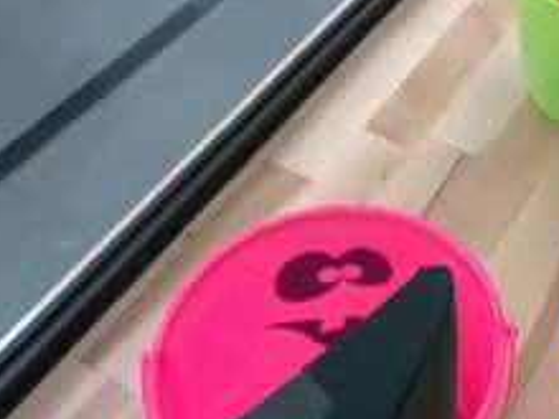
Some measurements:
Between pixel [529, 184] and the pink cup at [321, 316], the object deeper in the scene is pixel [529, 184].
